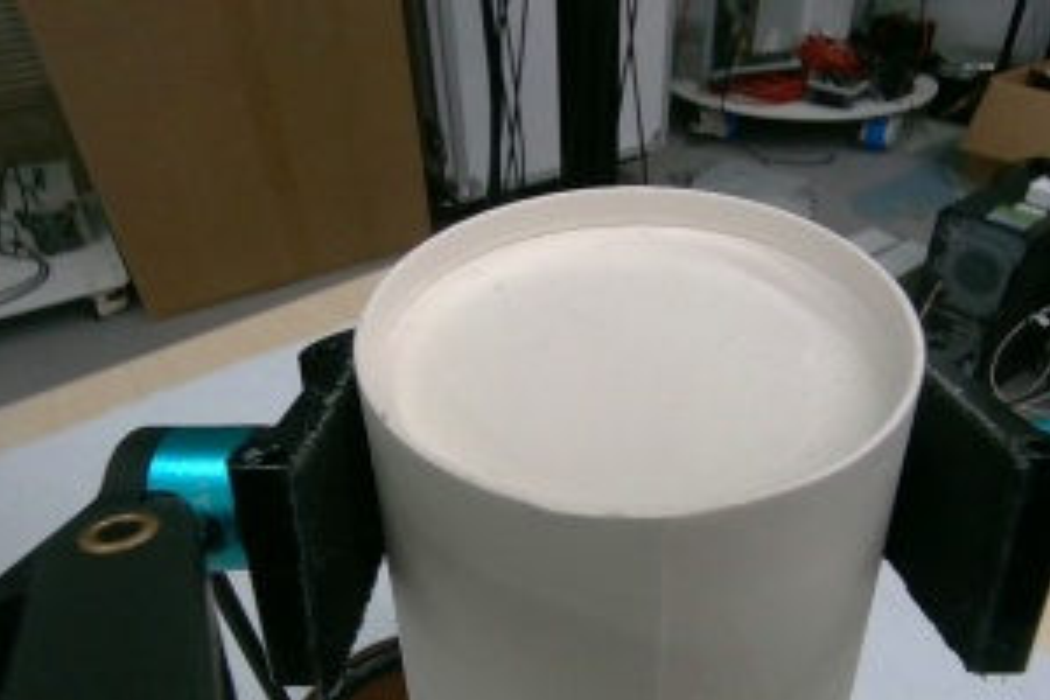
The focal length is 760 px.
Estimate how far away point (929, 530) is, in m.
0.089
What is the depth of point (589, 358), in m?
0.085
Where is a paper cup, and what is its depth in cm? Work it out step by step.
Pixel: (642, 351)
Opposite edges: (386, 514), (887, 514)
Size in pixels = 887 - 386 = 501 px
Real size ≈ 5.2 cm
Depth = focal length × real size / size in pixels = 760 × 5.2 / 501 = 7.9 cm
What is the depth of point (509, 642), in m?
0.077
